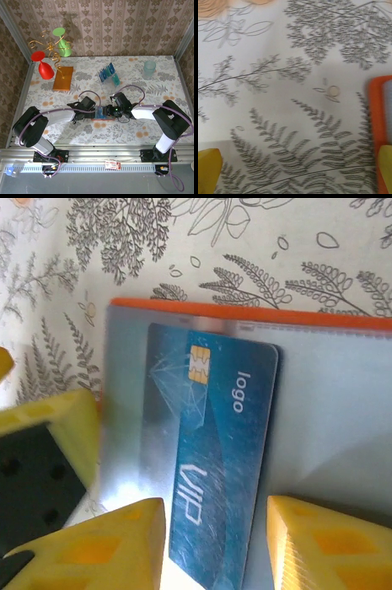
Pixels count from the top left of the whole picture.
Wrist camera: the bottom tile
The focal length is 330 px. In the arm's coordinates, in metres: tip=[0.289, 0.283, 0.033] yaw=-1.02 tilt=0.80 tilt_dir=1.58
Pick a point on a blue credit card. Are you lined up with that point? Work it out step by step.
Blue credit card: pixel (218, 430)
Going straight down, the gripper lands at: (242, 499)
Offset right in the image: about -0.009 m
Offset up in the image: about 0.020 m
Image right, in the arm's axes = (cos(yaw), sin(yaw)) = (cos(-1.02), sin(-1.02)) = (0.523, -0.852)
Image up, in the arm's axes = (-sin(yaw), cos(yaw)) = (0.852, 0.523)
Move = offset right * image right + offset up * image up = -0.009 * (0.523, -0.852) + 0.020 * (0.852, 0.523) = (0.012, 0.018) m
Goal = tip + move = (0.289, 0.283) + (0.012, 0.018) = (0.301, 0.301) m
Distance to move = sqrt(0.012^2 + 0.018^2) = 0.022 m
Lined up (within 0.02 m)? 0.022 >= 0.02, so no
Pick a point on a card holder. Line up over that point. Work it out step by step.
Card holder: pixel (319, 320)
Going straight down, the gripper lands at: (242, 499)
Offset right in the image: about 0.022 m
Offset up in the image: about 0.053 m
Image right, in the arm's axes = (cos(yaw), sin(yaw)) = (cos(-1.02), sin(-1.02)) = (0.523, -0.852)
Image up, in the arm's axes = (-sin(yaw), cos(yaw)) = (0.852, 0.523)
Move = offset right * image right + offset up * image up = 0.022 * (0.523, -0.852) + 0.053 * (0.852, 0.523) = (0.057, 0.009) m
Goal = tip + move = (0.289, 0.283) + (0.057, 0.009) = (0.346, 0.292) m
Distance to move = sqrt(0.057^2 + 0.009^2) = 0.058 m
Already lined up (within 0.02 m)? 0.058 >= 0.02, so no
